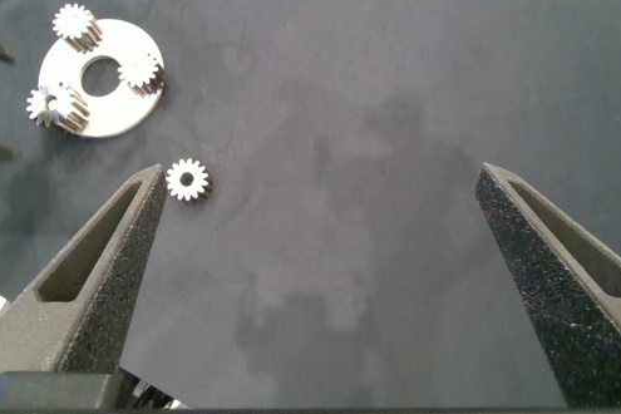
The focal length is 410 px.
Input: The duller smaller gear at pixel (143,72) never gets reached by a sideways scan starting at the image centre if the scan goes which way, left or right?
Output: right
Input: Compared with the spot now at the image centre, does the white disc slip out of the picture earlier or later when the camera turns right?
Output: earlier
